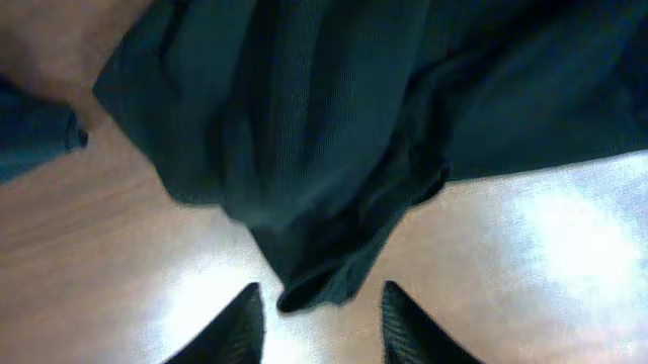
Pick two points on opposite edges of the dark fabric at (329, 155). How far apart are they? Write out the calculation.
Real span: about 28.9 cm
Edges: (148, 155), (604, 155)
Span in pixels = 604 - 148 = 456 px
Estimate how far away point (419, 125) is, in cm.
21.0
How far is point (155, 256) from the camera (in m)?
0.263
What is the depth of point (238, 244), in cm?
25.8
